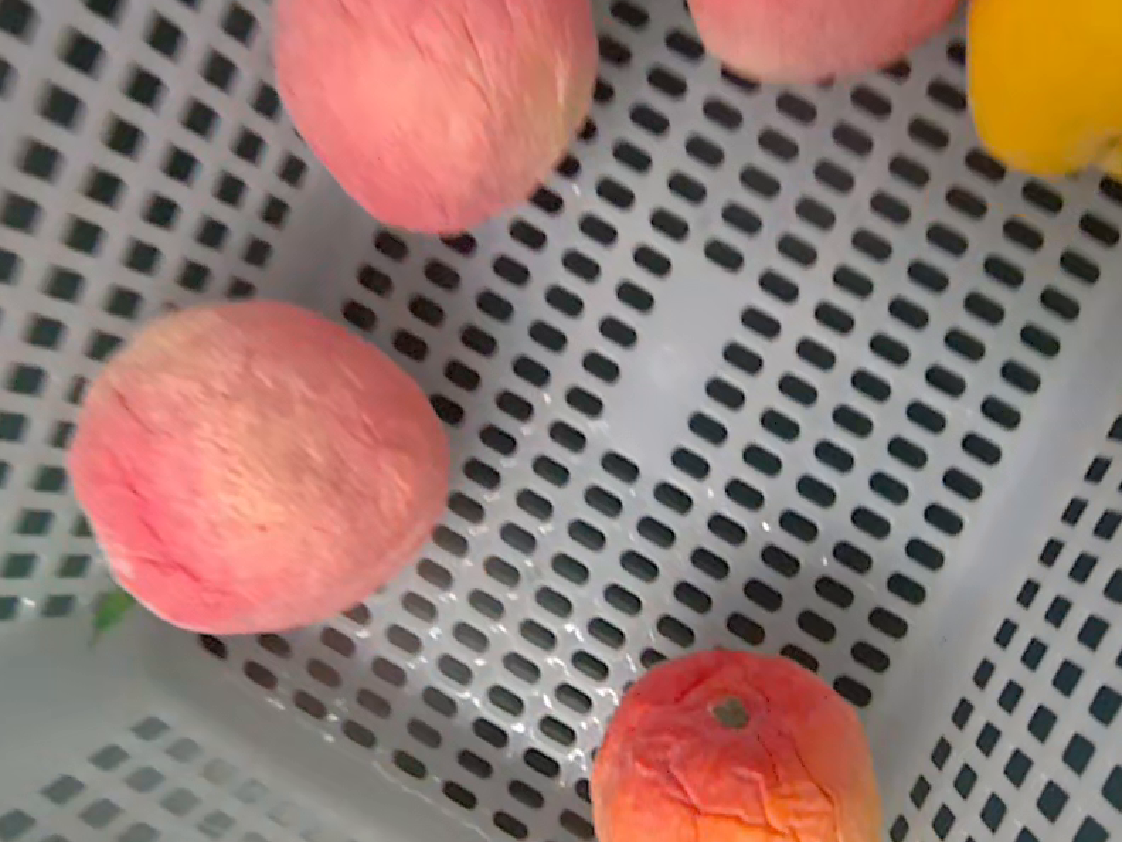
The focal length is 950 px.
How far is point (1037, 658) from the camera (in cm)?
22.2
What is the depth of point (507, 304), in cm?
25.5
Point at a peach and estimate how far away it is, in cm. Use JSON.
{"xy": [258, 462], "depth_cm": 19.0}
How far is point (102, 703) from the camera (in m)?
0.243
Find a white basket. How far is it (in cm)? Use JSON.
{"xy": [833, 408], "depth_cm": 24.8}
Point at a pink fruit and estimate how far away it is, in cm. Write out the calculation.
Position in the image: (437, 54)
Edge pixels: (274, 12), (592, 84)
Size in the image = sqrt((592 - 274)^2 + (84 - 12)^2) = 326 px
Actual size ≈ 6.4 cm
Distance from the camera = focal length * actual size / size in the image = 950 * 6.4 / 326 = 18.7 cm
